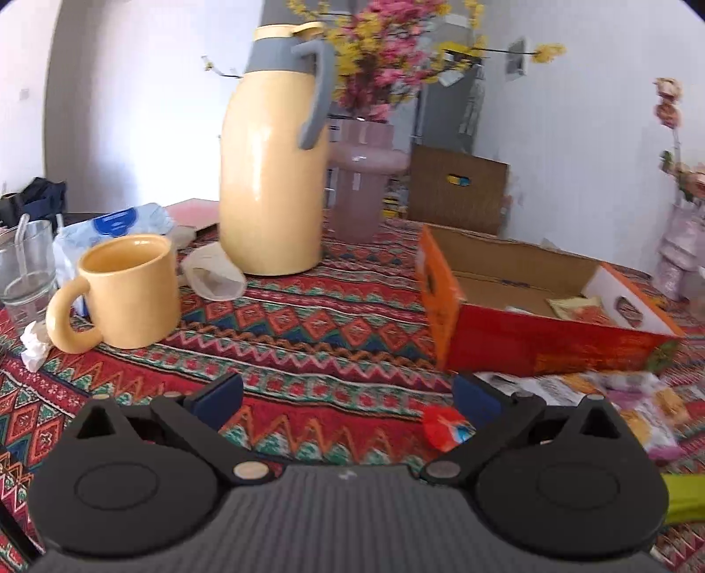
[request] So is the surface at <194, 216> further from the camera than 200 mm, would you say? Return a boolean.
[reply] true
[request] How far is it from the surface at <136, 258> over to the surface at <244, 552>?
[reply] 323 mm
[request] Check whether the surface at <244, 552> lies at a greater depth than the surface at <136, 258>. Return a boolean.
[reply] false
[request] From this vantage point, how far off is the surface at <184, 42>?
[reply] 1940 mm
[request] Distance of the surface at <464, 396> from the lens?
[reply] 120 mm
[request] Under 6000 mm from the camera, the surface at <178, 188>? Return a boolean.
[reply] true
